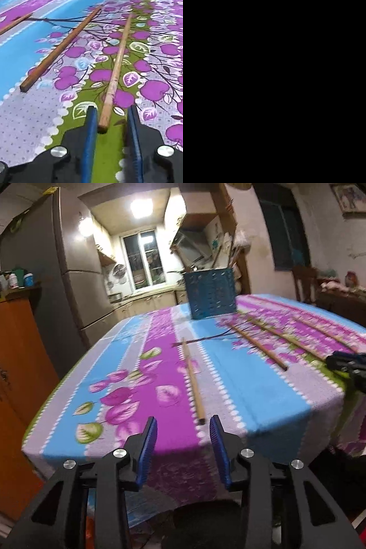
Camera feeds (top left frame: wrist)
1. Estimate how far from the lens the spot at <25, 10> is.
~369mm
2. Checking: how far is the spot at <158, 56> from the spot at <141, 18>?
~119mm
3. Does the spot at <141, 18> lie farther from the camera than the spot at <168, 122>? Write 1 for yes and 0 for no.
1
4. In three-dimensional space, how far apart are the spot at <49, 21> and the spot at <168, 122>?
~243mm
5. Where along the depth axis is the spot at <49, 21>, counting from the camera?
~299mm
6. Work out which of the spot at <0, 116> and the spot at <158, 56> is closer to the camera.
The spot at <0, 116>
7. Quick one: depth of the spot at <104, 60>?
~198mm
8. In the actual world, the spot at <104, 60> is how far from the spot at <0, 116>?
~110mm
